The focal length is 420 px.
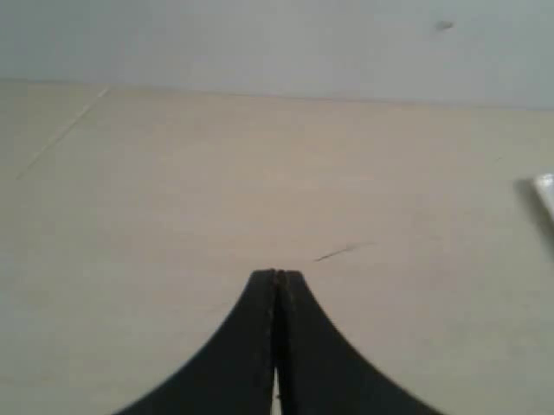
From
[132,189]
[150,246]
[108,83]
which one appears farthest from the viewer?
[108,83]

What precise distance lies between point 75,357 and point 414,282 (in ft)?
0.879

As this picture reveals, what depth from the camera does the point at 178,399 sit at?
61 mm

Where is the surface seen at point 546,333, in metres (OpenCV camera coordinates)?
(0.201, 0.108, 0.319)

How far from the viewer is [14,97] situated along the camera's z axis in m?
0.681

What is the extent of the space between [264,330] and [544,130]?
640 millimetres

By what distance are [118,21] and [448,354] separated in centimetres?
61.5

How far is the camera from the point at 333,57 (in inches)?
25.20

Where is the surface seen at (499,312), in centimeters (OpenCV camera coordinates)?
(17.4, 9.7, 33.5)

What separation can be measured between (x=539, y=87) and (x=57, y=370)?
0.690 m

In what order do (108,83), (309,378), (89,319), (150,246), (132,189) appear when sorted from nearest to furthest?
(309,378), (89,319), (150,246), (132,189), (108,83)

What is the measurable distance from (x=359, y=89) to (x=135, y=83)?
1.193ft

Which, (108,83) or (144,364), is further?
(108,83)

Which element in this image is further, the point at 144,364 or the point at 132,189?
the point at 132,189

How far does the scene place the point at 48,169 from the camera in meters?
0.509

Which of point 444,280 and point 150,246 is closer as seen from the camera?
point 444,280

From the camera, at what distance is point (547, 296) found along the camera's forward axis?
1.142 ft

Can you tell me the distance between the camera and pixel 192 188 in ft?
1.567

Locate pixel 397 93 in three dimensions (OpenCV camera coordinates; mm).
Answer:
(189, -146, 663)

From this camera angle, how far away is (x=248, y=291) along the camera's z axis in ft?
0.330

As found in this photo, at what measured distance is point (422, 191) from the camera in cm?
47.1

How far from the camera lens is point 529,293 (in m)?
0.351

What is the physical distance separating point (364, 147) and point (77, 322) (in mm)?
382
